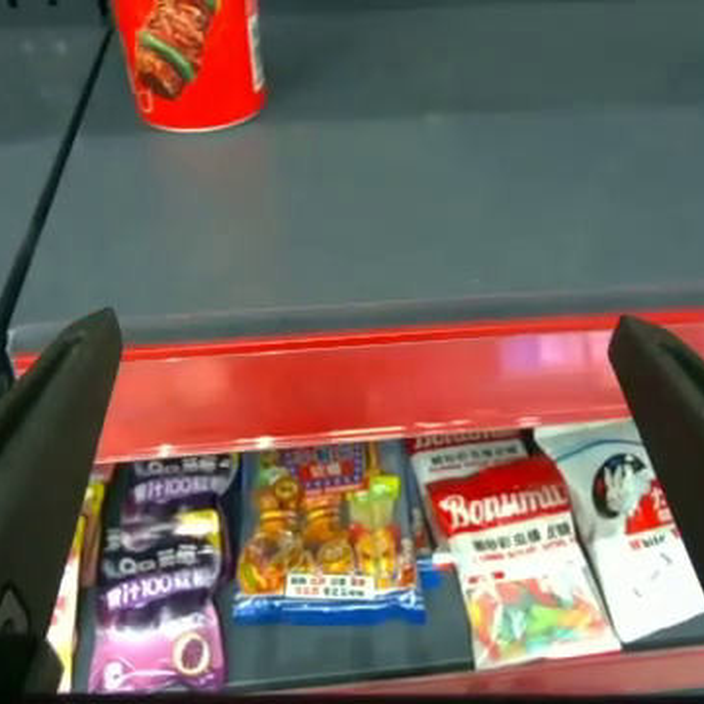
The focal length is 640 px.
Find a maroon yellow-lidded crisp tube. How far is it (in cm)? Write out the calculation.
Pixel: (190, 38)
Opposite edges: (128, 65), (261, 65)
Span in pixels = 261 - 128 = 133 px
Real span ≈ 6.2 cm
Depth = focal length * real span / span in pixels = 640 * 6.2 / 133 = 29.8 cm
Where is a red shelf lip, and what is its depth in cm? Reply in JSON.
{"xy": [354, 384], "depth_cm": 22.4}
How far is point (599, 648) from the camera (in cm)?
53.7
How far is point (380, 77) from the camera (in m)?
0.35
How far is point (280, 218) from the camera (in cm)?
26.0
